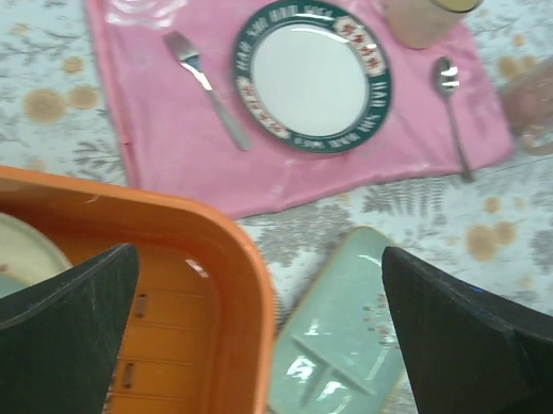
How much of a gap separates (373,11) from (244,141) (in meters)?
0.26

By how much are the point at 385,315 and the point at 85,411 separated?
0.42 m

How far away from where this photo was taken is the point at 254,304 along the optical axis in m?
0.30

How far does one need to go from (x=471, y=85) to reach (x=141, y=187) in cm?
44.8

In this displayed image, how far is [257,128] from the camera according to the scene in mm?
477

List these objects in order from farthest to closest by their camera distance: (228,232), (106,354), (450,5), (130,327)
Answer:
(450,5) > (130,327) > (228,232) > (106,354)

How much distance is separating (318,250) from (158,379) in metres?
0.21

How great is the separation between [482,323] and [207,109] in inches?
16.67

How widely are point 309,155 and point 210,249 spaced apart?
0.638 feet

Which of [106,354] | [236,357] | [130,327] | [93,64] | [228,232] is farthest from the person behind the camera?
[93,64]

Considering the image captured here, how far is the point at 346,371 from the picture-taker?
0.45m

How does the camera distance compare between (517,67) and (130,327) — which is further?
(517,67)

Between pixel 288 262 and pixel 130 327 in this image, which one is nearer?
pixel 130 327

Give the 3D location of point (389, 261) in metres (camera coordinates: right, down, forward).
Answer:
(0.039, 0.019, 0.145)

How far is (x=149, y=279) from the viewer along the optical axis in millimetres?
399

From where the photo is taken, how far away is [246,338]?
1.022 feet

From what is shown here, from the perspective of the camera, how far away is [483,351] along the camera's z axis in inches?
3.28

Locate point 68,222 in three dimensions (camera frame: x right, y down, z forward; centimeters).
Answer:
(-17.9, 1.4, 35.2)

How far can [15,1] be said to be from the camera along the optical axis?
1.440ft

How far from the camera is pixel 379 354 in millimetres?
468

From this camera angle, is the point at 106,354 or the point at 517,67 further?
the point at 517,67

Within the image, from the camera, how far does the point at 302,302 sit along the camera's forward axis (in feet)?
1.48

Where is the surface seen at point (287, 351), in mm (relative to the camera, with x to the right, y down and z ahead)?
(11, 153, 442)
